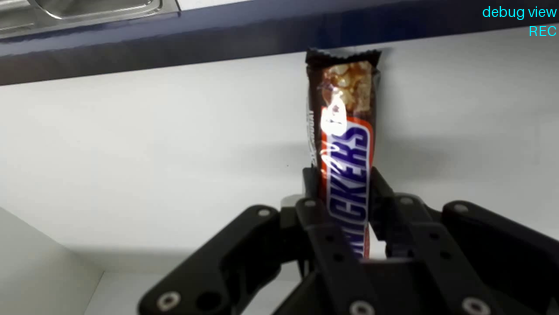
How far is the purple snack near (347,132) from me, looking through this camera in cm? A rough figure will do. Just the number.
14

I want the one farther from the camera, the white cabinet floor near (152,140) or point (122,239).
point (122,239)

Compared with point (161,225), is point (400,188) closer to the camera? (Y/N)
Y

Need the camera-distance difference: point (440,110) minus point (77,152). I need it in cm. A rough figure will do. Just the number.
-7

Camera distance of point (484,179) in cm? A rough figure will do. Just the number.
22

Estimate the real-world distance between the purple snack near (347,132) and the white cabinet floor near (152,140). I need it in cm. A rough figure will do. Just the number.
15

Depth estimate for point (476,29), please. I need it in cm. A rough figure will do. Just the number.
14

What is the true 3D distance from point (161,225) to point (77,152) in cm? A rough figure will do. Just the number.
12

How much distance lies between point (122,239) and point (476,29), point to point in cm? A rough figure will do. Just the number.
39

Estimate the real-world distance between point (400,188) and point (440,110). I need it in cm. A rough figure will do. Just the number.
8

